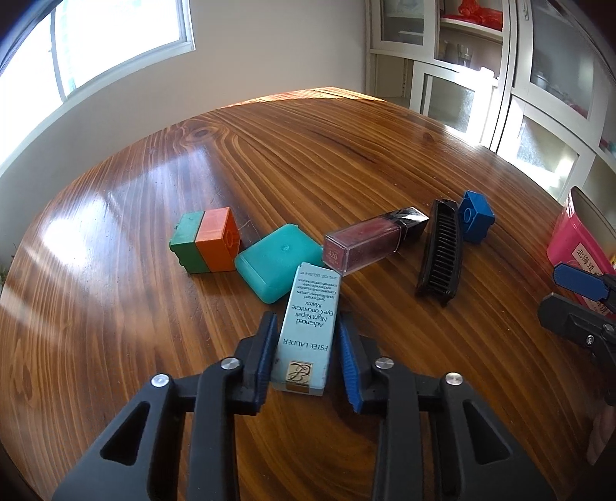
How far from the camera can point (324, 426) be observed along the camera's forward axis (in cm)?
9.4

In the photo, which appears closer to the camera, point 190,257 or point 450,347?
point 450,347

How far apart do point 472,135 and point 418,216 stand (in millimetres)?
1076

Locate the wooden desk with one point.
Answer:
(347, 154)

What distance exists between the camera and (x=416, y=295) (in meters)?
0.14

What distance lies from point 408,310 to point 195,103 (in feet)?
3.74

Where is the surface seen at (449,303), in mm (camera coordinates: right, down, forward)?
(95, 30, 131)

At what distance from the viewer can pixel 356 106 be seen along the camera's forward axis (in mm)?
423

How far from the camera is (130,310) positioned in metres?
0.14

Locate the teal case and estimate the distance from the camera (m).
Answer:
(277, 262), 0.139 m

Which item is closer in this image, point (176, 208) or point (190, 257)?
point (190, 257)

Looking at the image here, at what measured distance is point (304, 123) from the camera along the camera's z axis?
343 millimetres

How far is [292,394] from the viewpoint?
105 mm

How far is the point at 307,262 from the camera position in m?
0.14

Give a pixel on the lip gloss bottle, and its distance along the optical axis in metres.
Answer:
[370,239], 0.124 metres

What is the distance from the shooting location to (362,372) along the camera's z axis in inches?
2.89

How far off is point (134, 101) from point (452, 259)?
1.18 meters

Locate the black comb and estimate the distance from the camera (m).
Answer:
(441, 254), 0.139 m

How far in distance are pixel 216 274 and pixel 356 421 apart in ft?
0.41

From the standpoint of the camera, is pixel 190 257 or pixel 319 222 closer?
pixel 190 257

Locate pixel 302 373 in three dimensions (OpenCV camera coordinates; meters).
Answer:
(-0.001, 0.049, 0.092)
